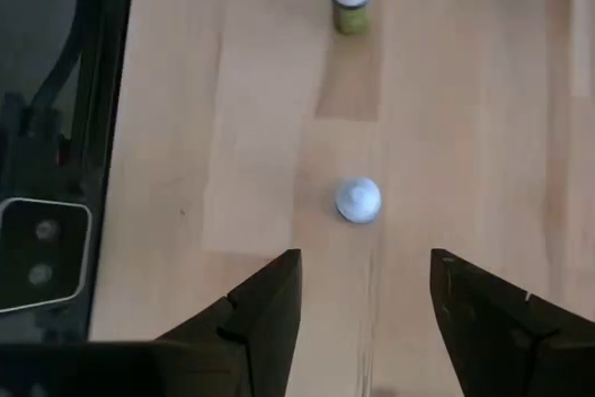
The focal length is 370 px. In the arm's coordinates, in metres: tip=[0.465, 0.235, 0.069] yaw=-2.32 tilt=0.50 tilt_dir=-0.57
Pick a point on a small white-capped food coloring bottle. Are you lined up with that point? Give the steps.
Small white-capped food coloring bottle: at (360, 200)
Going straight down, the gripper lands at: (371, 258)
Offset right in the image ≈ -0.005 m
Offset up in the image ≈ 0.024 m
Image right, in the arm's axes = (cos(yaw), sin(yaw)) = (cos(-2.32), sin(-2.32)) = (-0.681, -0.732)
Image up, in the arm's axes = (-sin(yaw), cos(yaw)) = (0.732, -0.681)
Move = offset right × image right + offset up × image up = -0.005 × (-0.681, -0.732) + 0.024 × (0.732, -0.681) = (0.021, -0.013) m
New position = tip + move = (0.465, 0.235) + (0.021, -0.013) = (0.486, 0.222) m
Distance to move = √(0.021² + (-0.013)²) = 0.025 m
Lined up (within 0.02 m)? 0.025 ≥ 0.02, so no
